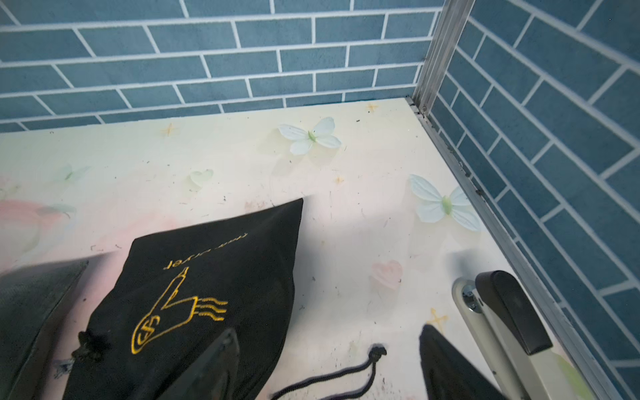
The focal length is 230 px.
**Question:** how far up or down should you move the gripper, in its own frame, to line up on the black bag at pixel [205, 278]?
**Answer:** Down: 4.3 cm.

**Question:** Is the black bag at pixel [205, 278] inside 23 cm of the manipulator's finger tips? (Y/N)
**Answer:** Y.

